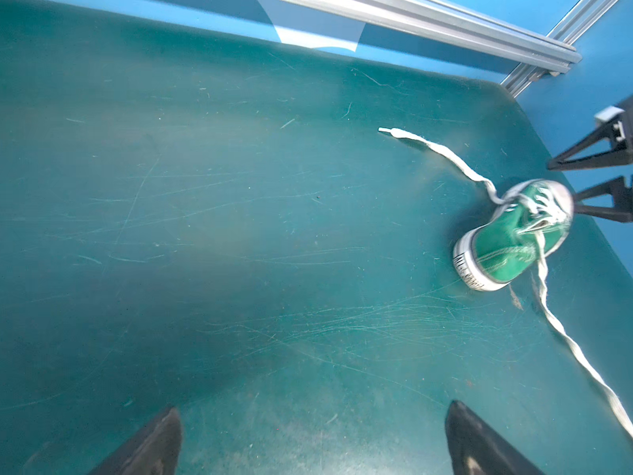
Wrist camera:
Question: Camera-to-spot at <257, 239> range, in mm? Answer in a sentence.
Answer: The z-distance from the camera to the spot at <257, 239> is 220 millimetres.

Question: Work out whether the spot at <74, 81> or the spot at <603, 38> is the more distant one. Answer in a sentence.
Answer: Comparing how far the spot at <74, 81> and the spot at <603, 38> are from the camera, the farther is the spot at <603, 38>.

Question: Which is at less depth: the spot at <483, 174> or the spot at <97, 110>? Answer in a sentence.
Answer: In the comparison between the spot at <483, 174> and the spot at <97, 110>, the closer to the camera is the spot at <97, 110>.

